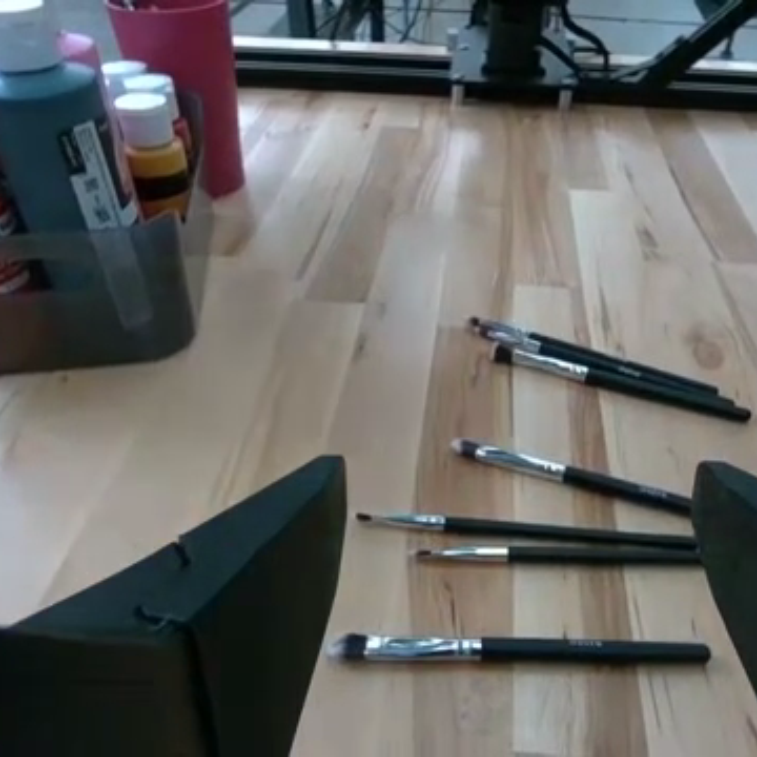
the red cup sideways correction (mm): 194 left
fingertip distance (the dark handle at (501,650)) (mm): 154
Own-frame vertical end effector shift toward the red cup: up
fingers to the red cup forward along the gripper's axis (mm): 382
